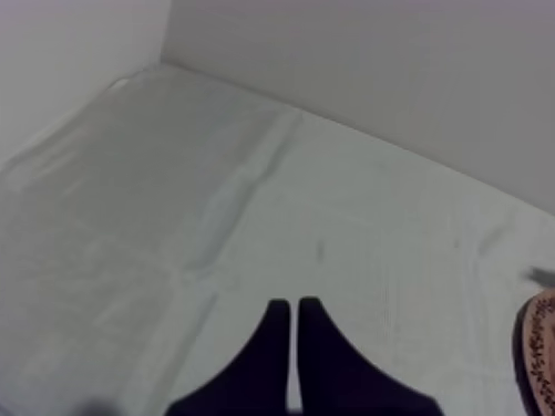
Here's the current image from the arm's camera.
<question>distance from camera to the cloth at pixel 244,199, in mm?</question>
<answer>440 mm</answer>
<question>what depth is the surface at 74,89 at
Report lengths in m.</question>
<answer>0.487 m</answer>
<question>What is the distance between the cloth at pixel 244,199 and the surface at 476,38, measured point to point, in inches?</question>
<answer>15.1 in</answer>
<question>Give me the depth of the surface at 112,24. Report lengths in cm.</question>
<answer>50.1 cm</answer>
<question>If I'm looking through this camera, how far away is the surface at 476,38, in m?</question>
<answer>0.506 m</answer>
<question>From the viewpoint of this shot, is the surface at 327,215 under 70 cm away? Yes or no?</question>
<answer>yes</answer>
